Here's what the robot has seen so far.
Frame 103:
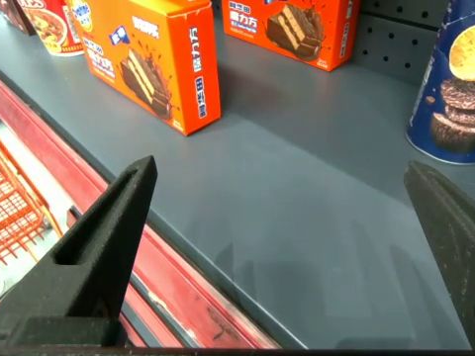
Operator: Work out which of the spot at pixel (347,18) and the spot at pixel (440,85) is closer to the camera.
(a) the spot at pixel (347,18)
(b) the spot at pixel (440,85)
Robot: (b)
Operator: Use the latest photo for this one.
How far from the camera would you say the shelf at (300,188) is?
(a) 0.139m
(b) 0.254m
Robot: (b)
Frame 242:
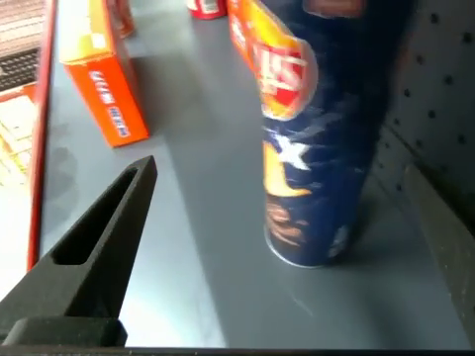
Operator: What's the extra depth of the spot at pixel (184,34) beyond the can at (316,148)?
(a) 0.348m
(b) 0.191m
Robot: (a)
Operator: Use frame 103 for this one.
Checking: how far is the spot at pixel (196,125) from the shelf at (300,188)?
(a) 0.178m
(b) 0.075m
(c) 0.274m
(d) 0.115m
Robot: (d)
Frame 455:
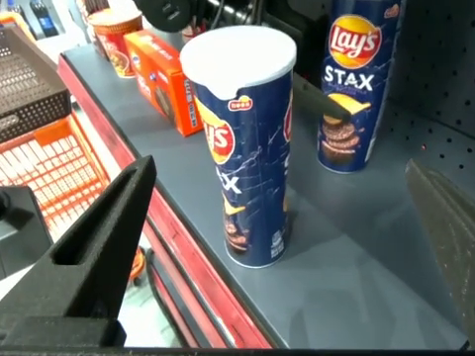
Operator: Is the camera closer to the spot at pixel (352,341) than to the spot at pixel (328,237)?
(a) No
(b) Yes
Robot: (b)
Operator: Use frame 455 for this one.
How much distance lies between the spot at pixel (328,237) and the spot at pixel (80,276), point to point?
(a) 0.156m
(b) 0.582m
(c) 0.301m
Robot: (c)
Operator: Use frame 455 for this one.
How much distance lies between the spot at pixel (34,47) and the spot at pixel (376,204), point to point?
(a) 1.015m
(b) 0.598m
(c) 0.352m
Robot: (a)
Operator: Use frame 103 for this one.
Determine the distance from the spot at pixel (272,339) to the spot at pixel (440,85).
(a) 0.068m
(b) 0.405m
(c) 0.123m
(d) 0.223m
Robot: (d)
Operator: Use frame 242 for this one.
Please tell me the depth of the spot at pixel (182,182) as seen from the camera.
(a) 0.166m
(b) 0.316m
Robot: (b)
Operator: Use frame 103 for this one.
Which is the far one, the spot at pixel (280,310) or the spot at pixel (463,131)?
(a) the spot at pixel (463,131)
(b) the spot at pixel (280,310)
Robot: (a)
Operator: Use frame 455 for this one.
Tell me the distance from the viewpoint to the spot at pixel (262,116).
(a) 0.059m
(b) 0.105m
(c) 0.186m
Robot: (c)
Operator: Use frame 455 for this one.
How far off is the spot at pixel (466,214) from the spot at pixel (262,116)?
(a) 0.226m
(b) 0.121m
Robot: (b)
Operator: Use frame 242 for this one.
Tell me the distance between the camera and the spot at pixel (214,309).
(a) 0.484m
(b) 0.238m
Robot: (b)
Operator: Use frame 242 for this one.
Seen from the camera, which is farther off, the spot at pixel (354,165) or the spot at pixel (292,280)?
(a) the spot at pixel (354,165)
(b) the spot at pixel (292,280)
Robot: (b)
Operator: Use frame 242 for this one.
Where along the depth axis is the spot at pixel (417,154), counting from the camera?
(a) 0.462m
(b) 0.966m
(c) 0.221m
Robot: (c)
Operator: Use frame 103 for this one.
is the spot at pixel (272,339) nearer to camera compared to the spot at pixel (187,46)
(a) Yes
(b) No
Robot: (a)
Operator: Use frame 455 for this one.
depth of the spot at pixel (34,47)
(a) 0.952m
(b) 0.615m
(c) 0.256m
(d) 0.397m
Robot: (a)
